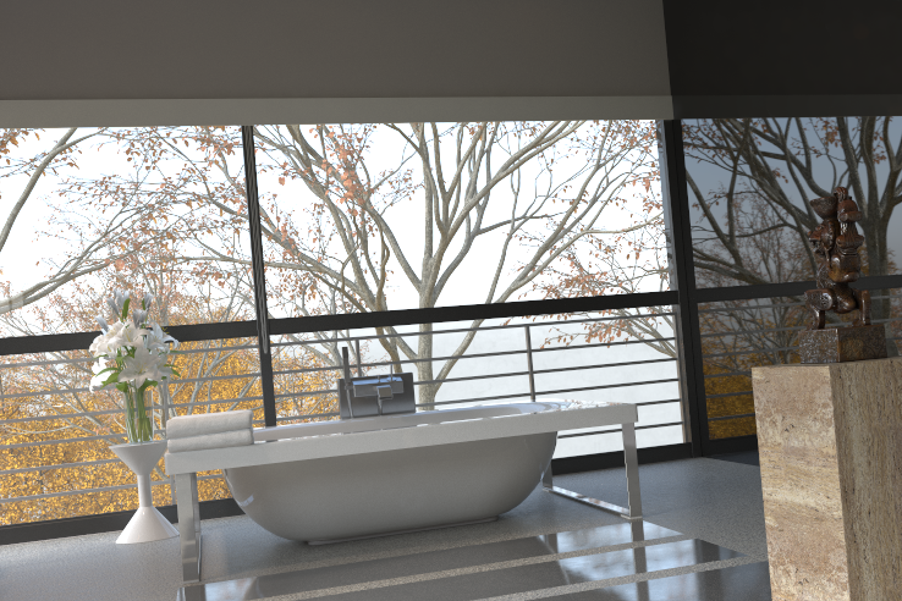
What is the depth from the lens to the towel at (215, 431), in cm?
432.9
